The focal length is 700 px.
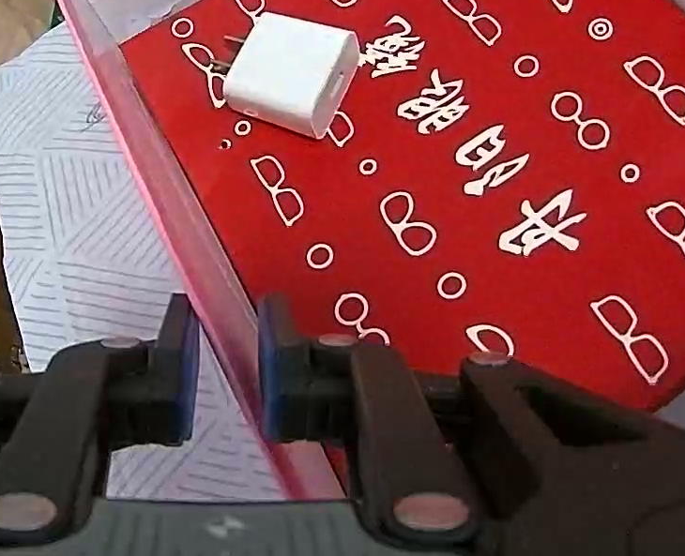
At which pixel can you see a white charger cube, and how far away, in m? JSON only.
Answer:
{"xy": [289, 75], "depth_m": 0.261}

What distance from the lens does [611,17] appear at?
247 mm

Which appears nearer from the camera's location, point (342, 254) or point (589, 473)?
point (589, 473)

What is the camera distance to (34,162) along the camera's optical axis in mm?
305

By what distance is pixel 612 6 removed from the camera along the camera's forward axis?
9.80 inches

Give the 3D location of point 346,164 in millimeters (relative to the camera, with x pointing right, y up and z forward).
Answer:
(2, 42, 261)

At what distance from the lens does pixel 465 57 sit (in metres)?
0.263

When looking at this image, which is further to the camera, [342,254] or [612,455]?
[342,254]

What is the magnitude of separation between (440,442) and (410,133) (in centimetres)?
19.4

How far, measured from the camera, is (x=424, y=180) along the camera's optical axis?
0.251 meters

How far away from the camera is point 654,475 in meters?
0.070

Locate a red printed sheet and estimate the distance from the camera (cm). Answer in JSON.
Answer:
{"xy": [542, 169], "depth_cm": 23.9}

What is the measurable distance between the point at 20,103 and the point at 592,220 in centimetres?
27.7

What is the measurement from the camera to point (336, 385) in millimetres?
105

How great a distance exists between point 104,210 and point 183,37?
0.087 meters

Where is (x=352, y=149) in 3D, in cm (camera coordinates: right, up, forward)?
(0.4, 4.8, 26.2)

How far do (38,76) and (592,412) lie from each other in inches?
13.08

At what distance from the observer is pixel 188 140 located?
0.922 ft
